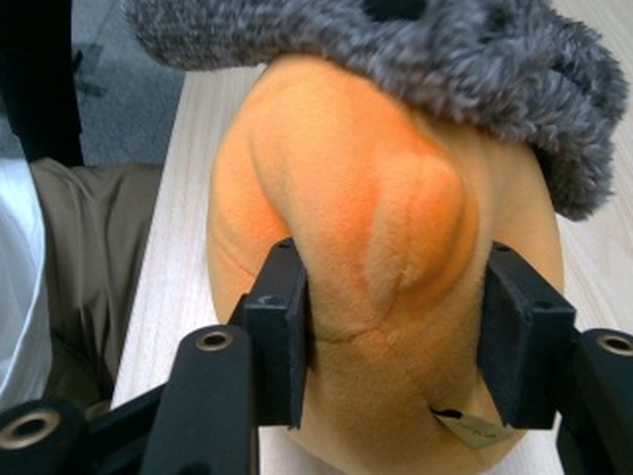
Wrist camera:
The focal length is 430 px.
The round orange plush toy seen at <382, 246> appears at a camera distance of 7.4 centimetres.
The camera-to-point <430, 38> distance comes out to 8.9 centimetres.
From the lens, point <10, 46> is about 38.9 centimetres away.
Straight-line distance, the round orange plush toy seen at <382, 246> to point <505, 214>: 3.5 centimetres.
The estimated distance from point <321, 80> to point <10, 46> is 42.6 centimetres.
